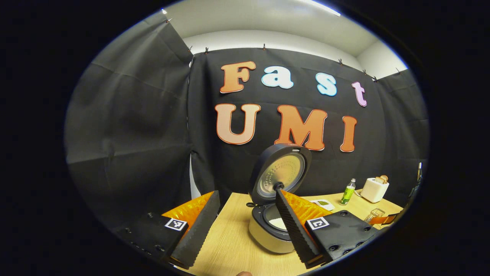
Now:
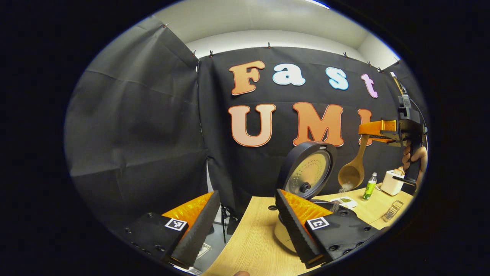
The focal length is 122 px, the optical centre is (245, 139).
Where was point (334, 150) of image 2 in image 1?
[309, 153]
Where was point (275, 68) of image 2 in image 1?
[266, 70]
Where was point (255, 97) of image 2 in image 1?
[242, 96]
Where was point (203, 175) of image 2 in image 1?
[186, 168]
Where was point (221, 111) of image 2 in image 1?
[208, 108]
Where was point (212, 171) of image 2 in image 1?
[195, 165]
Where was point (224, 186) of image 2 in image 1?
[206, 181]
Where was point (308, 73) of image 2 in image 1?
[298, 77]
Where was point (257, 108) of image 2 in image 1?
[242, 107]
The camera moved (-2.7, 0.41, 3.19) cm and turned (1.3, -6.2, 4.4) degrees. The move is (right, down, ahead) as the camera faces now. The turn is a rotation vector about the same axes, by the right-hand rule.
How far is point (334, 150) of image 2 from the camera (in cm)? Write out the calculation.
Same point in image 1: (309, 153)
Lens distortion: too large to triangulate
Depth by eye ~ 32.4 cm
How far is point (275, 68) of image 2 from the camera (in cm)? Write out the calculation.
Same point in image 1: (266, 70)
Lens distortion: too large to triangulate
Depth by eye ~ 75.1 cm
